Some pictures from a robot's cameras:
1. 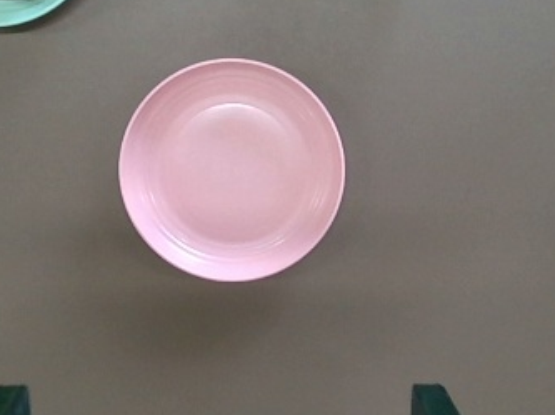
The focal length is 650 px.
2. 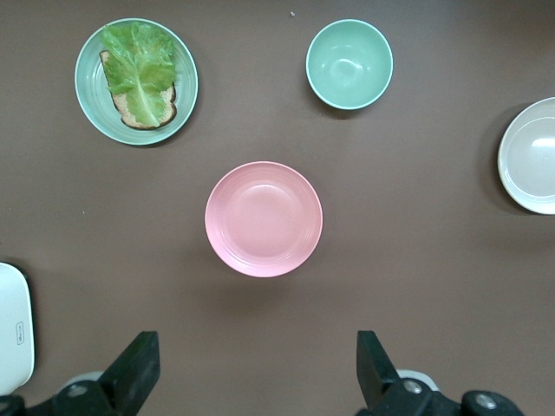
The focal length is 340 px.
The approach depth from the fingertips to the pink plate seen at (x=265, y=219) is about 431 millimeters.
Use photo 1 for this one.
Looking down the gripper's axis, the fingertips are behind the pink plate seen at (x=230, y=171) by 431 millimeters.
